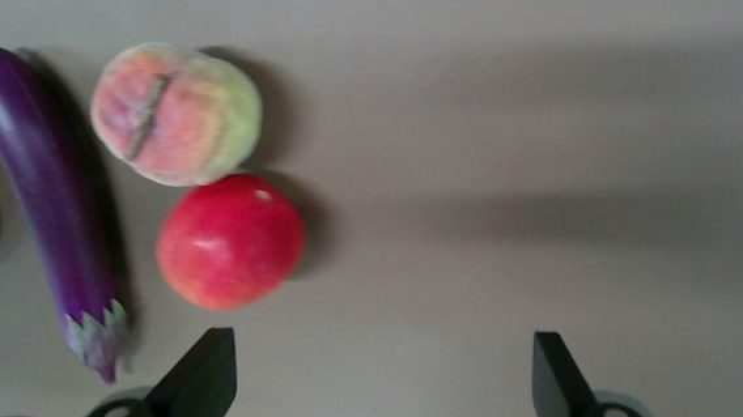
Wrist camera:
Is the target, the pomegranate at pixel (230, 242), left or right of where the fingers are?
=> left
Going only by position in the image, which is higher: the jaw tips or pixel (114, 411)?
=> the jaw tips
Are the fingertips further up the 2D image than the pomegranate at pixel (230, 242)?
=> no
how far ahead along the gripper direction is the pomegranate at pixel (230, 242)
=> 10.9 cm
